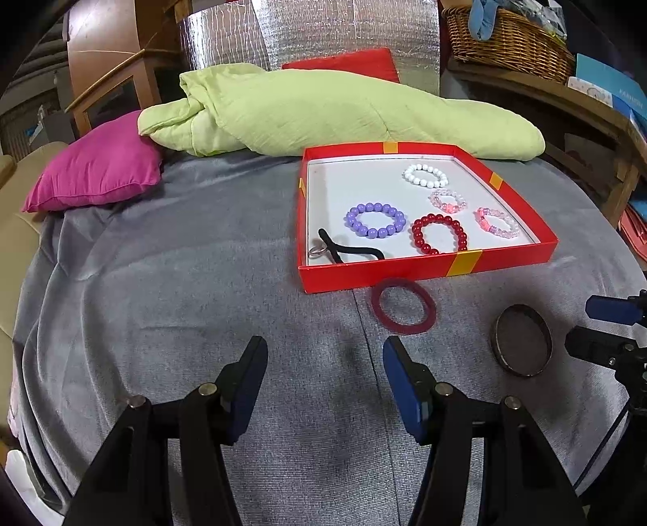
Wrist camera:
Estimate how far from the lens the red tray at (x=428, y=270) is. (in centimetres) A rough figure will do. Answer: It's about 19 cm away.
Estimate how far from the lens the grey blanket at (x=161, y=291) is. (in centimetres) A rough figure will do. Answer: It's about 22 cm away.
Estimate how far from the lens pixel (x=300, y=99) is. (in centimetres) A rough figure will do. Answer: It's about 33 cm away.
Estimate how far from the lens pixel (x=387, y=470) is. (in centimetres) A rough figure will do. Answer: It's about 11 cm away.
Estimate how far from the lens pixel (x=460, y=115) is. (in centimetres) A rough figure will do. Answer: It's about 34 cm away.
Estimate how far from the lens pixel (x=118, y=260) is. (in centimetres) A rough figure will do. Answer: It's about 28 cm away.
